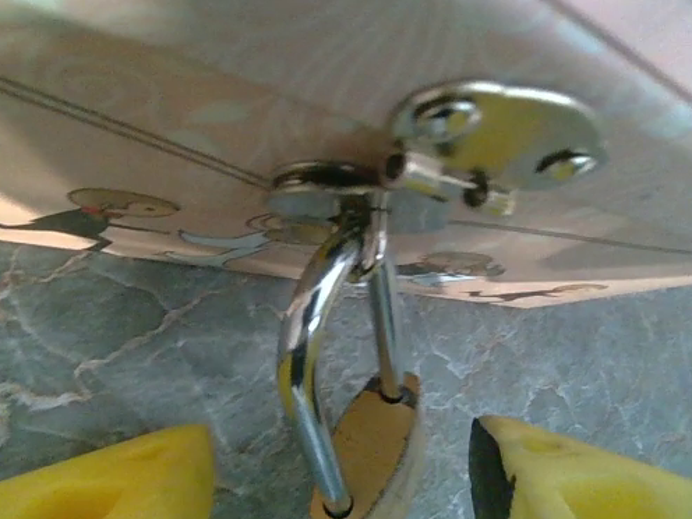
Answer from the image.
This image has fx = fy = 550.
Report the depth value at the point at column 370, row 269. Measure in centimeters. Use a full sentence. The point at column 370, row 269 sits 6.6 centimeters from the camera.
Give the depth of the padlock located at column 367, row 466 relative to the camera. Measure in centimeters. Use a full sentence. The depth of the padlock located at column 367, row 466 is 9.3 centimeters.
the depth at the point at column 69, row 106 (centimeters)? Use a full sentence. The distance from the camera to the point at column 69, row 106 is 4.4 centimeters.
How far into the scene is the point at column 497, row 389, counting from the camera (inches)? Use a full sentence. In camera coordinates, the point at column 497, row 389 has a depth of 6.1 inches.
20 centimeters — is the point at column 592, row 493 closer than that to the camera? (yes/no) Yes
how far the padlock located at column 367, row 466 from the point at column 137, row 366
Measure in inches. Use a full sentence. The Euclidean distance from the padlock located at column 367, row 466 to the point at column 137, row 366 measures 1.7 inches.
